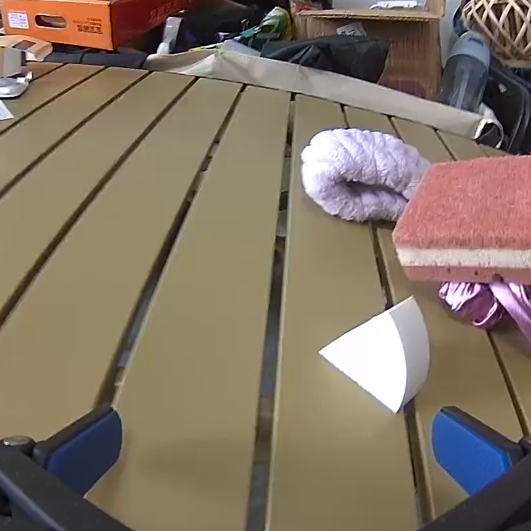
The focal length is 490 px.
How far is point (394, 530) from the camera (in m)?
0.152
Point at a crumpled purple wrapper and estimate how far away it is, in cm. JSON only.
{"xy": [517, 312], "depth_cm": 23.3}
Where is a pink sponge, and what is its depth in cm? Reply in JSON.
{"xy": [501, 218], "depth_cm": 21.5}
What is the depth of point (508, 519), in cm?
6.6
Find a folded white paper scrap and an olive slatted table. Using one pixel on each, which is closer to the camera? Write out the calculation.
Folded white paper scrap: pixel (383, 361), depth ≈ 19.2 cm
Olive slatted table: pixel (20, 260), depth ≈ 22.7 cm
Compare the depths: 19.2 < 22.7
Closer to the camera: folded white paper scrap
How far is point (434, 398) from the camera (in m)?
0.207
